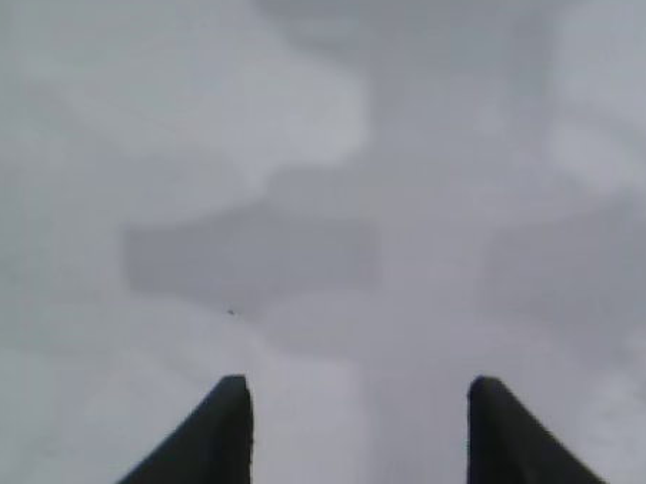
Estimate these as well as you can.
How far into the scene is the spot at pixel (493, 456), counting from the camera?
10.2cm

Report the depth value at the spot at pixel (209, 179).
22.9cm

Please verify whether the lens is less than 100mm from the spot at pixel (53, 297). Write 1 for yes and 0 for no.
0

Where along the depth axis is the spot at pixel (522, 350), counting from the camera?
22.7cm

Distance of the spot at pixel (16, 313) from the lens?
24.6cm

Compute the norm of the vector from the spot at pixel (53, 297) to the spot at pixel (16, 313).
1.4cm

